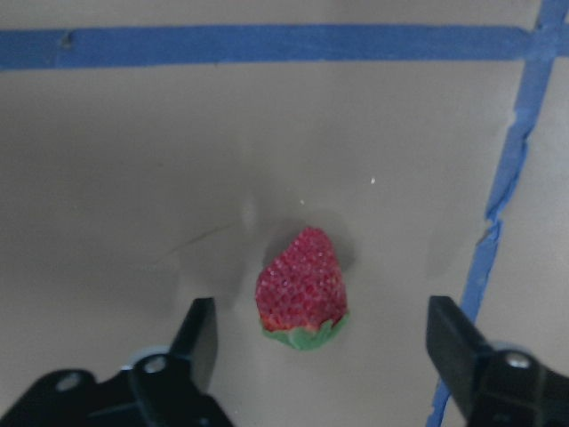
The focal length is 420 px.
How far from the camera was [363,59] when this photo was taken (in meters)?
0.121

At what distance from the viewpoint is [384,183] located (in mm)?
142

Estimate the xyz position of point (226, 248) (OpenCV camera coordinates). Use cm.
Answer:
(-2.3, 1.3, 14.5)

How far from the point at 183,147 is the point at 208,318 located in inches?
2.16

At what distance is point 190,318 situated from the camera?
13.1cm

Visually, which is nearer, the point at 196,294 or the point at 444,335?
the point at 444,335

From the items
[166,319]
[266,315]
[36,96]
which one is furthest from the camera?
[166,319]

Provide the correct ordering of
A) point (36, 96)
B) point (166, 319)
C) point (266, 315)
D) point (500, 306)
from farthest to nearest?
point (500, 306)
point (166, 319)
point (266, 315)
point (36, 96)

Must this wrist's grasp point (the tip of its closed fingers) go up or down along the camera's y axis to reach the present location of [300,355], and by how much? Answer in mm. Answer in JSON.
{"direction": "down", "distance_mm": 22}

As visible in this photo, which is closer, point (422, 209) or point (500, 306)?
point (422, 209)

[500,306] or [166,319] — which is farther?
[500,306]

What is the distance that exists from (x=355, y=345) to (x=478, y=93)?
11.0 cm

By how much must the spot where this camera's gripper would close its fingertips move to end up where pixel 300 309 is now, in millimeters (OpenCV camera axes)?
(-9, -9, -31)

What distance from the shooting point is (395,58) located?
122 mm

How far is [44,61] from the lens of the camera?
0.109 m

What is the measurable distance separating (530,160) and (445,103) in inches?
1.64

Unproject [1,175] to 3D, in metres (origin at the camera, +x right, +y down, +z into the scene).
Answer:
(-0.085, -0.011, 0.121)

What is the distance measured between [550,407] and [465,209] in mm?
75

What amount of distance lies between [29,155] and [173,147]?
4.1cm

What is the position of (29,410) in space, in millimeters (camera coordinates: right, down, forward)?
(-55, 42, 87)

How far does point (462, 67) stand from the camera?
126 millimetres

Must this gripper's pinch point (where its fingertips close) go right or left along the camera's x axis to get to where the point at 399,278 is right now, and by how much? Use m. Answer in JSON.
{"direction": "right", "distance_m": 0.031}

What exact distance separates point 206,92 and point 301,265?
0.196ft

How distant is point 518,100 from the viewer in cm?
13.5

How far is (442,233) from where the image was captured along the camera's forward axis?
6.13 inches

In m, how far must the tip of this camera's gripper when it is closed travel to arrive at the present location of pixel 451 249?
0.055

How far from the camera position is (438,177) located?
0.471 feet
